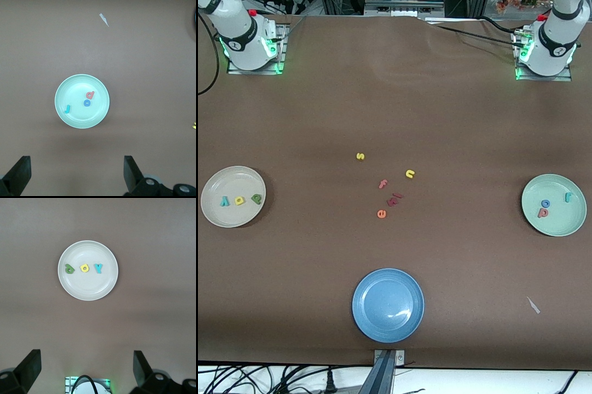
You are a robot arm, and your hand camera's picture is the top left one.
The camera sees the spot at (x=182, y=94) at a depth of sixty-one centimetres.
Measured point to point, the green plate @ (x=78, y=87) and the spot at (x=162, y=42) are thirty-five centimetres apart.
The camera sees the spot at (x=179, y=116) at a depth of sixty-one centimetres.
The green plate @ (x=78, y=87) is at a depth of fifty-eight centimetres.
